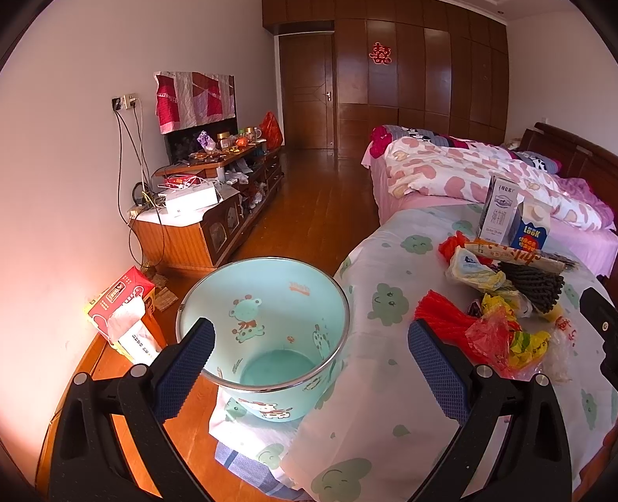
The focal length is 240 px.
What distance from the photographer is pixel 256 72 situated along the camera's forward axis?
2.471 m

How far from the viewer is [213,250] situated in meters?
1.147

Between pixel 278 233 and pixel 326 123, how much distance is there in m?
2.787

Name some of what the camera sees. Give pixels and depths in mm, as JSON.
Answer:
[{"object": "mint bucket", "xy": [268, 309], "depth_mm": 427}]

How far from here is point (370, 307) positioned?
0.270 metres

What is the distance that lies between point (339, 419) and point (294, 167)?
3004 millimetres

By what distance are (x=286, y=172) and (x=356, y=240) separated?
157.4 centimetres

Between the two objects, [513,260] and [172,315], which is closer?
[513,260]

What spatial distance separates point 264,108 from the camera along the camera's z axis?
297.5 centimetres

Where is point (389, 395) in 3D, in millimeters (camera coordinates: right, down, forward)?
(73, 130, 182)

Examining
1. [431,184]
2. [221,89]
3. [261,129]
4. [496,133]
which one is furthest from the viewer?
[496,133]

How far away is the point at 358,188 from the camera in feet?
7.527

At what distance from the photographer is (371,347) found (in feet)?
0.744

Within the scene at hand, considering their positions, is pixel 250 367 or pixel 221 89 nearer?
pixel 250 367

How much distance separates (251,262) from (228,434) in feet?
1.046

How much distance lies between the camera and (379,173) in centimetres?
165.2

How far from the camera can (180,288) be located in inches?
46.15

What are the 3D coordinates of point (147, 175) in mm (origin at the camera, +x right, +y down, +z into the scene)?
(-928, -434, 1112)
